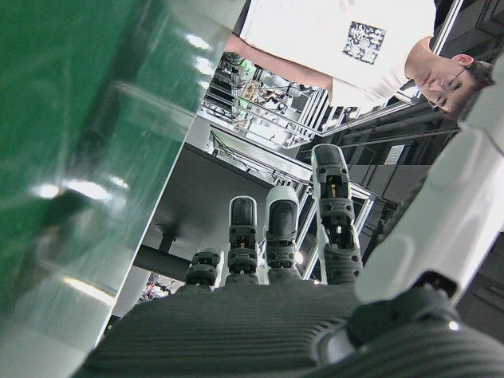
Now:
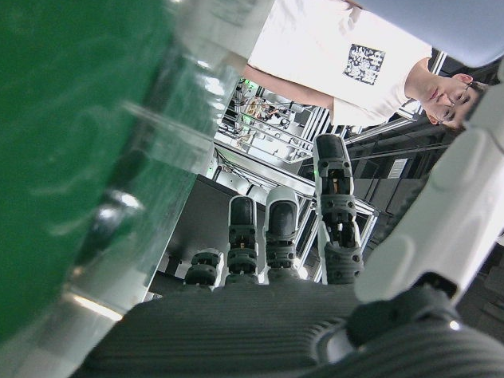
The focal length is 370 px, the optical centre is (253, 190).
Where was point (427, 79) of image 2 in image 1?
[426, 60]
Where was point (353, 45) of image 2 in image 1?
[353, 23]
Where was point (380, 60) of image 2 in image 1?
[381, 38]
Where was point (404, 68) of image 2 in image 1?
[404, 48]
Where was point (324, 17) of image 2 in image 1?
out of view
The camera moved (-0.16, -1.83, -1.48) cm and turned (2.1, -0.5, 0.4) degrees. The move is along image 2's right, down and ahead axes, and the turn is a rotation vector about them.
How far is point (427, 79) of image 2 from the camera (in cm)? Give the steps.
Same point in image 1: (426, 60)
Lens distortion: small
With the camera's turn undone = (426, 60) rotated by (-2.1, 0.5, -0.4) degrees = (427, 73)
Parallax in y = 73 - 79 = -6 px, too small to triangulate
Depth ~ 129.6 cm
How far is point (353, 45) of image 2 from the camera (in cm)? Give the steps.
Same point in image 1: (353, 23)
Lens distortion: small
With the camera's turn undone = (353, 23) rotated by (-2.1, 0.5, -0.4) degrees = (354, 38)
Parallax in y = 38 - 45 = -7 px, too small to triangulate
Depth ~ 128.6 cm
